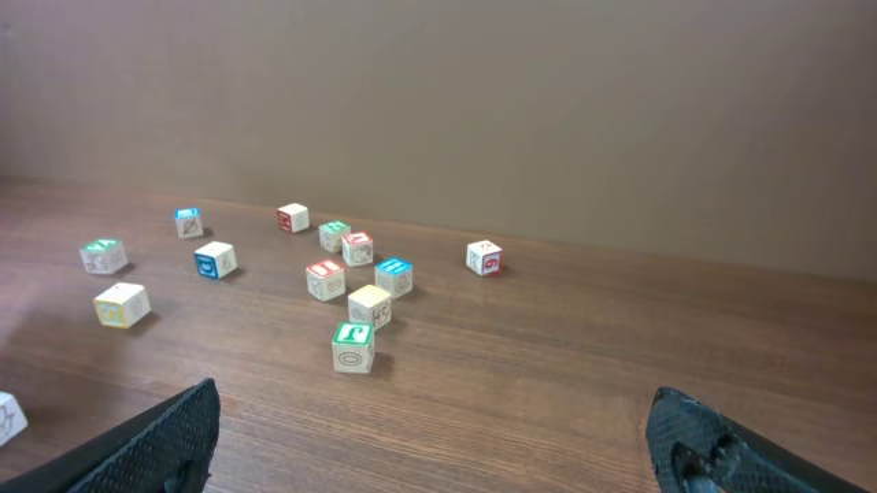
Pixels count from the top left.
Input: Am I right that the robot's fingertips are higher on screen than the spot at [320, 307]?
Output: No.
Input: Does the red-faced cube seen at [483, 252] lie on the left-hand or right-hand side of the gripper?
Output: From what I can see, right.
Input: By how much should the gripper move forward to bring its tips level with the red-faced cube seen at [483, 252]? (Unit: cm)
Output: It's 39.5 cm.
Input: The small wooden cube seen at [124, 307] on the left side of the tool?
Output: yes
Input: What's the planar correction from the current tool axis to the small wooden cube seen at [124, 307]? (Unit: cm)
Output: Shift 28.5 cm to the left and 14.8 cm down.
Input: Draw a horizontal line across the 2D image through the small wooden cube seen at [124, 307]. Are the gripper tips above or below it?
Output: In the 2D image, the gripper tips are below the small wooden cube seen at [124, 307].
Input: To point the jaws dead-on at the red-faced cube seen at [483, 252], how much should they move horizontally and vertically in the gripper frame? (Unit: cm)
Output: In the tool frame, pointing the fingers straight at the red-faced cube seen at [483, 252] calls for a shift of 5.4 cm to the right and 15.1 cm down.
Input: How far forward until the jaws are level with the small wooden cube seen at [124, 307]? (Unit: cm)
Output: I'd say 26.9 cm.
